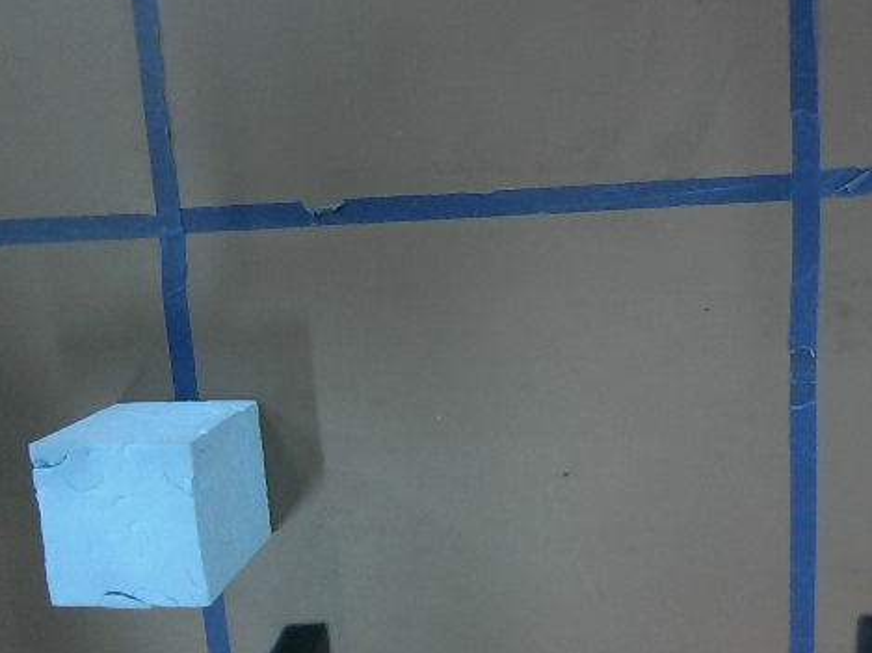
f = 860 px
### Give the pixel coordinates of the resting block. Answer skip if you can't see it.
(149, 505)

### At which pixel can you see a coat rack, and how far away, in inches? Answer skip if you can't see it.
skip

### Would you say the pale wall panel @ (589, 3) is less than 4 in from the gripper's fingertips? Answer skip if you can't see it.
skip

